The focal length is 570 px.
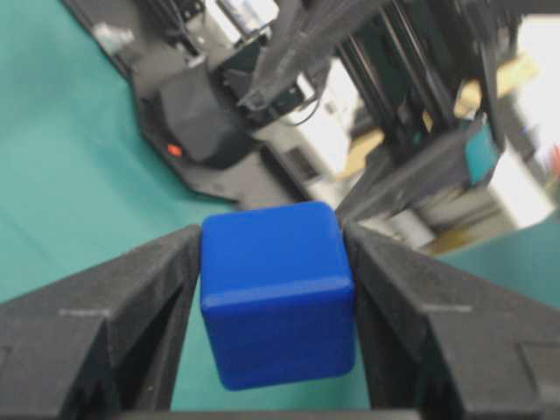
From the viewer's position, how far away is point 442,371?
0.082 metres

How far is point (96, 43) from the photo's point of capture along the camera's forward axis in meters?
0.595

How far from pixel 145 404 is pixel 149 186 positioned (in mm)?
483

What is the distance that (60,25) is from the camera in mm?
565

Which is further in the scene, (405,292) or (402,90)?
(402,90)

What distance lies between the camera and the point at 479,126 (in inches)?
10.73

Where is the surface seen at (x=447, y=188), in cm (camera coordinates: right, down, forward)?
(8.3, -1.4, 27.6)

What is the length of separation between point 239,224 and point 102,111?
46.1cm

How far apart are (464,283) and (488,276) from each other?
64.3cm

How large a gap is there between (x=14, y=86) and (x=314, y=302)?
1.491 feet

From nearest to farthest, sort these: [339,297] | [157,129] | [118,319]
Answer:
[118,319] < [339,297] < [157,129]

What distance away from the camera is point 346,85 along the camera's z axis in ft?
3.734

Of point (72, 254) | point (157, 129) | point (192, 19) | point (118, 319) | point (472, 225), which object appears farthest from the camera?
point (472, 225)

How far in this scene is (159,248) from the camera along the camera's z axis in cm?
12.9

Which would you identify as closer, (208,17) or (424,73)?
(424,73)

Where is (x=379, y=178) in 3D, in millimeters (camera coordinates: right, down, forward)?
(51, -19, 281)

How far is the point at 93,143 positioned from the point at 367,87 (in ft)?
1.080

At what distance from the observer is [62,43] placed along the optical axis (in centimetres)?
55.9

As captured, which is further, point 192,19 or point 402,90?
point 192,19

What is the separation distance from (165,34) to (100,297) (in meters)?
0.644

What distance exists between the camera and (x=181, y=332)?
14.0 centimetres

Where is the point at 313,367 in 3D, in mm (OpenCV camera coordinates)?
(10, 39, 149)

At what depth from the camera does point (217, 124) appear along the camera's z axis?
597 mm
